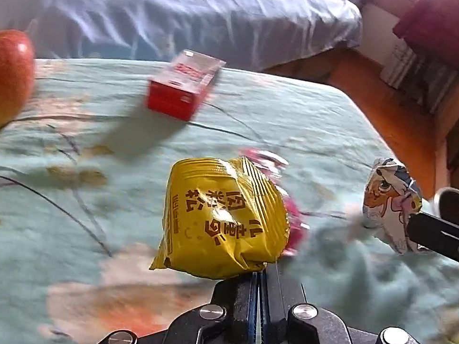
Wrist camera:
### Set the gripper width for the yellow snack bag: how wide is it?
50 mm

### Please give distance of the green flowered table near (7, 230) from the yellow snack bag near (222, 223).
151 mm

### Which of the yellow snack bag or the green flowered table is the shorter distance from the camera?
The yellow snack bag

